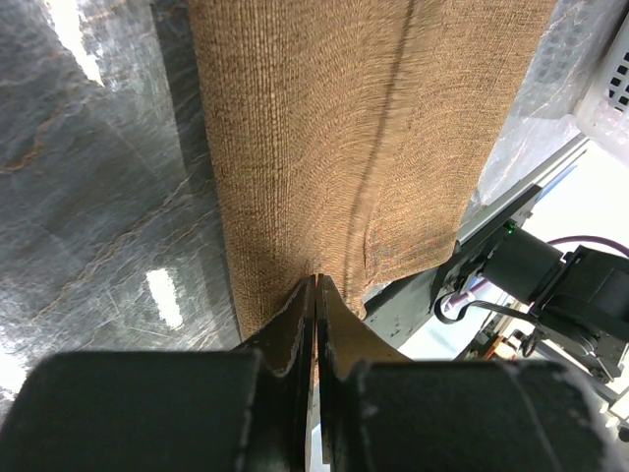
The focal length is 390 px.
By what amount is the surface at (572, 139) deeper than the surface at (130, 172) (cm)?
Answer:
35.8
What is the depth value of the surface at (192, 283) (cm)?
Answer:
12.5
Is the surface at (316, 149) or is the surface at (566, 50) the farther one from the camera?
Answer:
surface at (566, 50)
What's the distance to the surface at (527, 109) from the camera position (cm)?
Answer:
27.0
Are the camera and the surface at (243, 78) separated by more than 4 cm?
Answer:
Yes
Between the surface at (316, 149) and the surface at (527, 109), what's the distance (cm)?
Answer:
22.0
